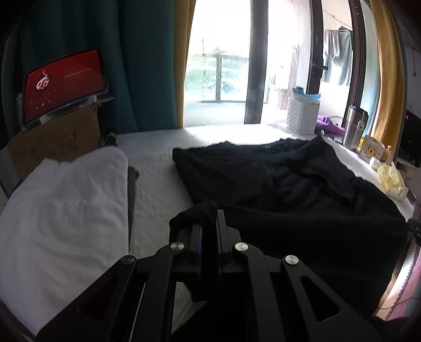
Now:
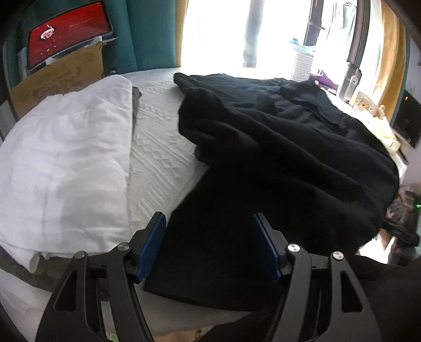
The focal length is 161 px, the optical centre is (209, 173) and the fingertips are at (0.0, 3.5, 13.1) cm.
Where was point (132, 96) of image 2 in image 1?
[128, 184]
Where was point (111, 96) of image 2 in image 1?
[107, 182]
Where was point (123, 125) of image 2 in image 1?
[118, 232]
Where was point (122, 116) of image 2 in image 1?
[118, 217]
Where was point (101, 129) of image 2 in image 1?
[97, 234]
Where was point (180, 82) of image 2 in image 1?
[178, 163]
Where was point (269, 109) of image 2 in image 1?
[275, 202]
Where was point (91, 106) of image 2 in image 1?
[86, 193]
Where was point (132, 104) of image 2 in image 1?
[127, 197]
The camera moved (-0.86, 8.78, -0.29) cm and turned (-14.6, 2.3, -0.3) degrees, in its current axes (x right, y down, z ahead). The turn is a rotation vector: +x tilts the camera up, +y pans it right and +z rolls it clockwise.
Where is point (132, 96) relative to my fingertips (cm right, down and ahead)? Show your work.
In image 1: (128, 184)
Lens distortion: too large to triangulate
Estimated depth: about 23.1 cm
Right of the camera: about -13.2 cm
Down from the camera: about -13.3 cm
From the fingertips = (right, down, depth) - fingertips = (-13.2, -13.3, 23.1) - (0.0, 3.5, 13.1) = (-13.2, -16.8, 10.0) cm
Between the fingers? no
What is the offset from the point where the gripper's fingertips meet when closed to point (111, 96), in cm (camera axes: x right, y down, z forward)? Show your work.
In image 1: (107, 182)
Lens distortion: too large to triangulate
Estimated depth: about 21.4 cm
Right of the camera: about -16.6 cm
Down from the camera: about -13.1 cm
From the fingertips = (right, down, depth) - fingertips = (-16.6, -13.1, 21.4) - (0.0, 3.5, 13.1) = (-16.6, -16.6, 8.3) cm
Between the fingers? no
